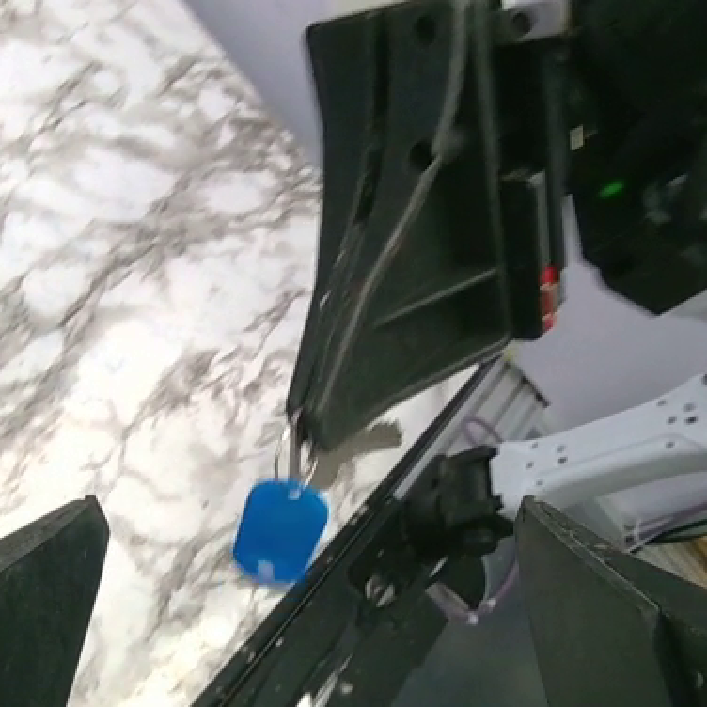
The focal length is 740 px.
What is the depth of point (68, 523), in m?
0.131
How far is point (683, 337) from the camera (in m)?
0.818
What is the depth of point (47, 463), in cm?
57.9
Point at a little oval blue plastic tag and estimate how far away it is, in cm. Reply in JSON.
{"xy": [281, 533], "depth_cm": 19.4}
